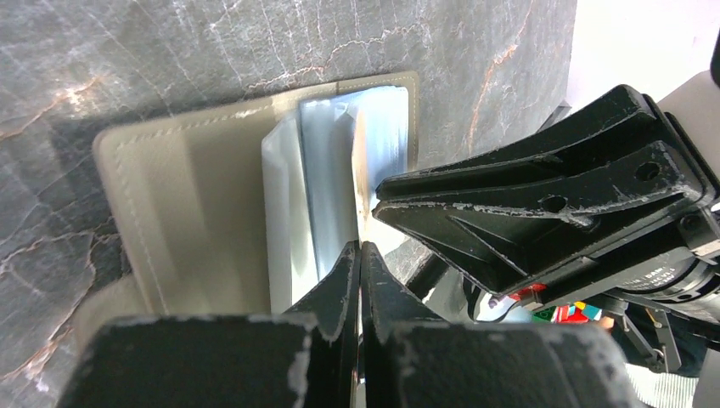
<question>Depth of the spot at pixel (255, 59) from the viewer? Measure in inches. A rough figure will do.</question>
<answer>5 inches</answer>
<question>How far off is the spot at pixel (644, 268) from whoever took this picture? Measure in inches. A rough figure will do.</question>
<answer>6 inches</answer>
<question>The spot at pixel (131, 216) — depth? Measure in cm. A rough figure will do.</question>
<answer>11 centimetres</answer>
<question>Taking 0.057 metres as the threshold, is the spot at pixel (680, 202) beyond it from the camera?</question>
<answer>Yep</answer>
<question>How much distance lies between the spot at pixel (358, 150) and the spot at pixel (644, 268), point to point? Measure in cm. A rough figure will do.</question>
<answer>13 centimetres</answer>
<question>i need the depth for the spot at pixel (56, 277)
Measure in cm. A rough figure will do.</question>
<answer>10 centimetres</answer>
